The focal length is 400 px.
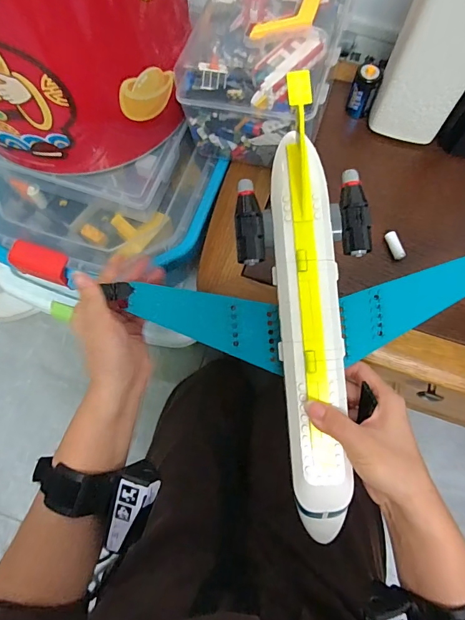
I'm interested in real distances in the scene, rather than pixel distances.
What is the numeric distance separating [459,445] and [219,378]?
521 millimetres

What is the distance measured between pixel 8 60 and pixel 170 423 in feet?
1.707

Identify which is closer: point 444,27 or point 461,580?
point 461,580

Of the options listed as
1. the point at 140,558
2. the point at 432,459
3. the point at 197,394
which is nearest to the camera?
the point at 140,558

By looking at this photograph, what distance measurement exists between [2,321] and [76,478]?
26.70 inches

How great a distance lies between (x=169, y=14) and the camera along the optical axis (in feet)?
1.294

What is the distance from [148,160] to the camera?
0.476 m

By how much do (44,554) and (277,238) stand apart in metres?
0.311

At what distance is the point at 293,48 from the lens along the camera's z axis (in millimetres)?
415

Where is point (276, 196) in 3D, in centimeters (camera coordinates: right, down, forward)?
(3.7, -9.3, 32.8)

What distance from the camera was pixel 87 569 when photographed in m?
0.345

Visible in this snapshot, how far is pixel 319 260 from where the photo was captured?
0.319 meters

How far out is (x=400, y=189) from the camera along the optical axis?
19.10 inches

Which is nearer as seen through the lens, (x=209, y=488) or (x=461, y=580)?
(x=461, y=580)

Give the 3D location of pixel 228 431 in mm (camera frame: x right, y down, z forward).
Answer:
(-5, 184, 617)

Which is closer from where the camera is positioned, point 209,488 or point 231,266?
point 231,266

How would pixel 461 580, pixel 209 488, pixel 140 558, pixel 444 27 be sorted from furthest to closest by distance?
pixel 209 488, pixel 140 558, pixel 444 27, pixel 461 580

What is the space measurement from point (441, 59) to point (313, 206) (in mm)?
241

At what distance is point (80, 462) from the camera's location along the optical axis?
336 millimetres

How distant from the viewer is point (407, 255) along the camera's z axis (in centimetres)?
45.5

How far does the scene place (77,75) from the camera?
39.8 centimetres

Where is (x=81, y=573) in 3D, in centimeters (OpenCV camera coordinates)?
(-12.4, 21.7, 33.9)

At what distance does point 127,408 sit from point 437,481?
710 millimetres
